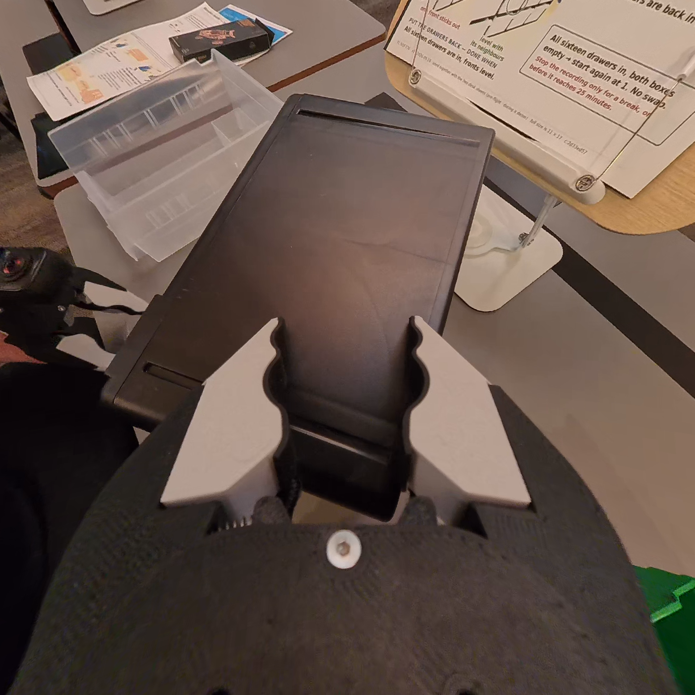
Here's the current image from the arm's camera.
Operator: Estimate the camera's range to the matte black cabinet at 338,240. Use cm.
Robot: 17.1 centimeters
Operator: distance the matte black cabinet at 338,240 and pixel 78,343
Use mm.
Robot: 319 millimeters
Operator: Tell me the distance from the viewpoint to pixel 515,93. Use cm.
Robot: 25.3 centimeters
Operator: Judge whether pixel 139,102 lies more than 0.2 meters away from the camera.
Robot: yep
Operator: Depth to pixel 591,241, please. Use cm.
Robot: 41.3 centimeters
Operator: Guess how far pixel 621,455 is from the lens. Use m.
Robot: 0.316 meters
